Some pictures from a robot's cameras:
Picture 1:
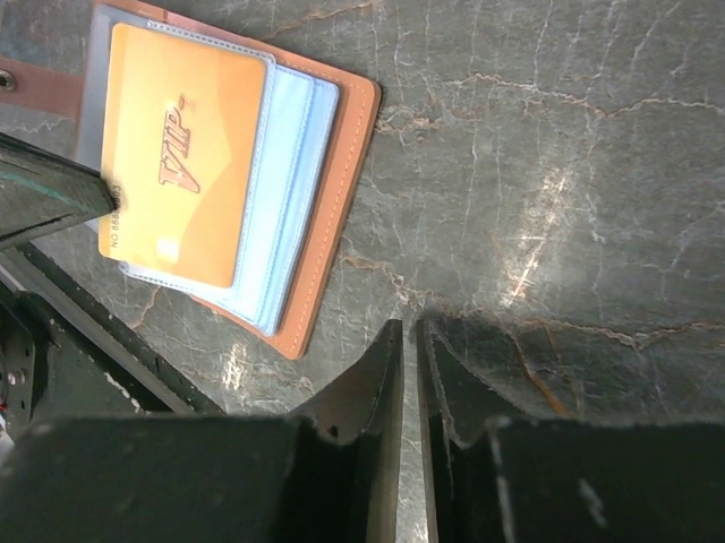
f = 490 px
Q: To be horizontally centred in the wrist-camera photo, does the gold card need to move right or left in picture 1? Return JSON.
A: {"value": "right"}
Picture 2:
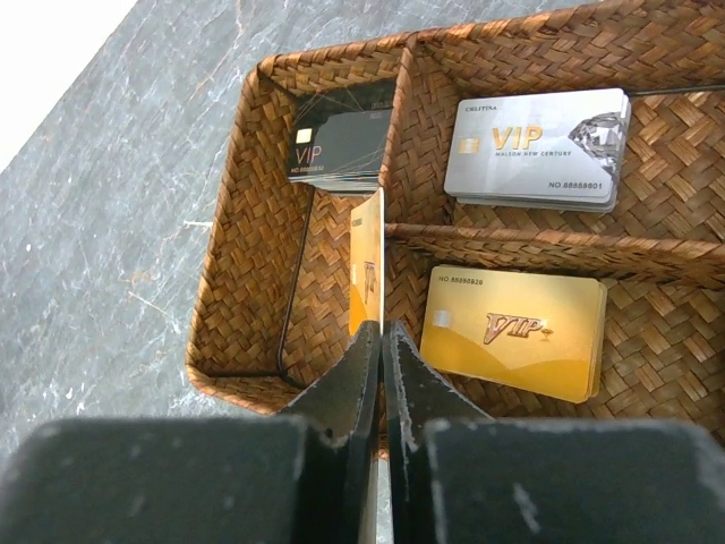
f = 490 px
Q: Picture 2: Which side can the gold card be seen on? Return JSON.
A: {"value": "right"}
